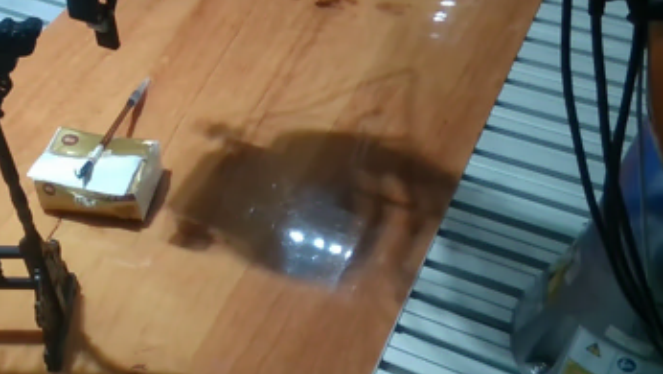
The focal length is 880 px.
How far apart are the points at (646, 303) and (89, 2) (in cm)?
50.4
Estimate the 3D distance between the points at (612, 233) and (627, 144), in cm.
7.1
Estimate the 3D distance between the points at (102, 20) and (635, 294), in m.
0.491
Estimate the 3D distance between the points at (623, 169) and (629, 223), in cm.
4.4
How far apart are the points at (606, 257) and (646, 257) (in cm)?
3.2
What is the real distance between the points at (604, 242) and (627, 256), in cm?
2.2
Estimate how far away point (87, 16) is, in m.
0.752
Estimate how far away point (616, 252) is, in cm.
67.7
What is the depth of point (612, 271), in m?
0.681
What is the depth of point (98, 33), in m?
0.787
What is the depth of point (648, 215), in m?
0.666
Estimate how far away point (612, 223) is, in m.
0.684
